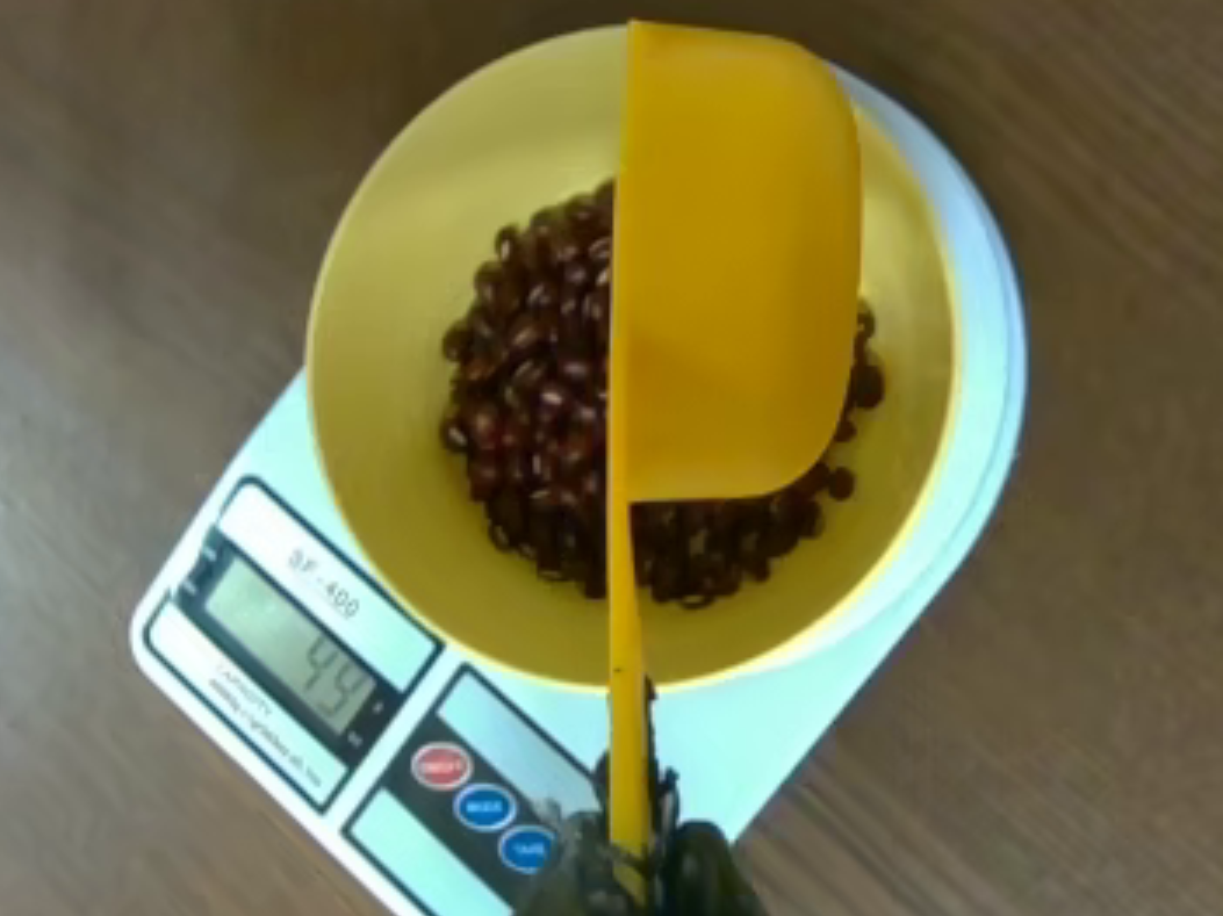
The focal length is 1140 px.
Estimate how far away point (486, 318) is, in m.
0.25
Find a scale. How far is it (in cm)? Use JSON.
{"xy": [416, 754], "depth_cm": 27.1}
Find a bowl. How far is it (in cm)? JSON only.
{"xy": [510, 144], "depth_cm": 22.8}
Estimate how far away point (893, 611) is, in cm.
24.9
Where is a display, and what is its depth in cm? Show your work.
Location: (294, 649)
Endpoints: (221, 580), (358, 709)
Size in the image = √((358 − 221)² + (709 − 580)²) = 188 px
Real size ≈ 4.8 cm
Distance from the camera = focal length × real size / size in the image = 1140 × 4.8 / 188 = 29.1 cm
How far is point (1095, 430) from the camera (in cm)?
26.5
